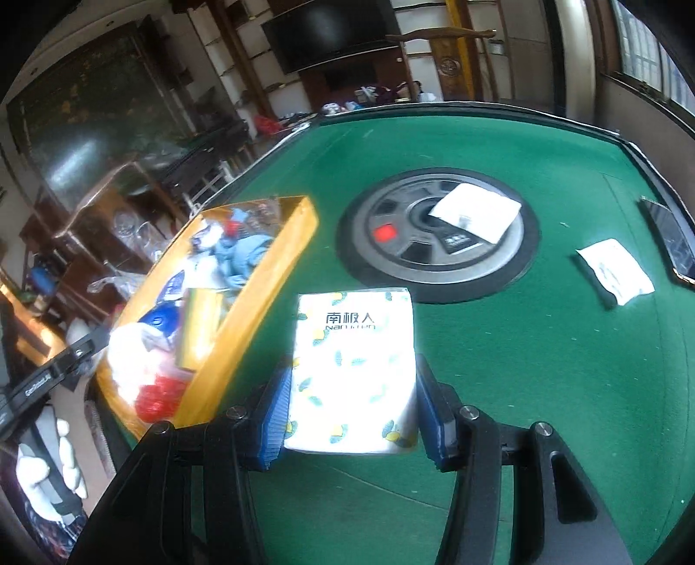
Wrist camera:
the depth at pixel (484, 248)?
About 23.0 centimetres

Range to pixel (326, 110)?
About 213.2 centimetres

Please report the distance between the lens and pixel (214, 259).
About 31.6 centimetres

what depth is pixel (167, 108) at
About 208.8 centimetres

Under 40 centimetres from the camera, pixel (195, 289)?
Yes

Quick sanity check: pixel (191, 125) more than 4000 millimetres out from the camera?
No

